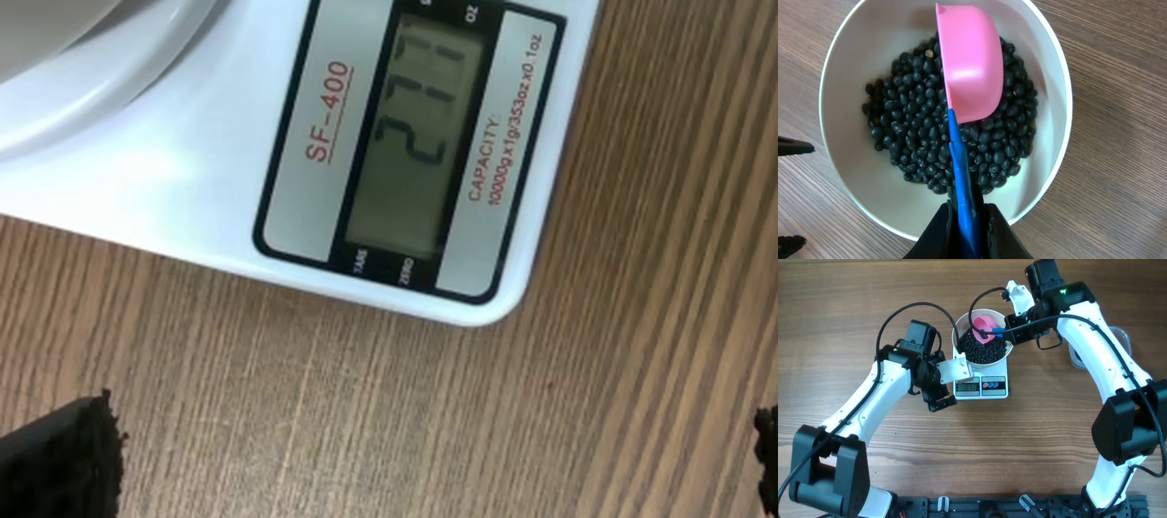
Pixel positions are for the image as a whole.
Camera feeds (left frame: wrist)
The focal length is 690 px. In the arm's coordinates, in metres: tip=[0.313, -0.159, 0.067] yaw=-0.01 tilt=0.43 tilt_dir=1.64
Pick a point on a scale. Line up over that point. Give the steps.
Scale: pixel (525, 271)
Spot straight below the gripper: (462, 337)
Offset right in the picture ≈ 0.014 m
Offset up in the picture ≈ 0.014 m
Picture right, in the arm's axes = (cos(yaw), sin(yaw)) = (cos(-0.01), sin(-0.01)) = (1.000, -0.010)
Picture up, in the arm's axes = (-sin(yaw), cos(yaw)) = (0.010, 1.000)
Move = offset right * picture right + offset up * picture up = 0.014 * (1.000, -0.010) + 0.014 * (0.010, 1.000) = (0.014, 0.014) m
New position = tip + move = (0.313, -0.159) + (0.014, 0.014) = (0.327, -0.145) m
Length of the move = sqrt(0.014^2 + 0.014^2) = 0.01980 m
Lined up to begin with (within 0.02 m)? 0.01980 < 0.02, so yes
